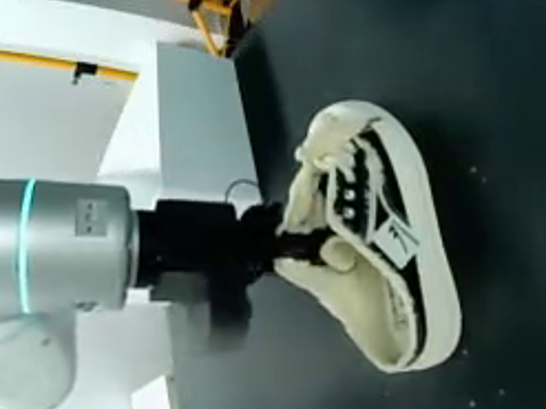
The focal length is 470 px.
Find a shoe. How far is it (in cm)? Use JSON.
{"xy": [416, 315], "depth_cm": 33.5}
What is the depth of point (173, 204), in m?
0.342
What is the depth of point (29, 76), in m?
1.804
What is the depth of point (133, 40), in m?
2.110
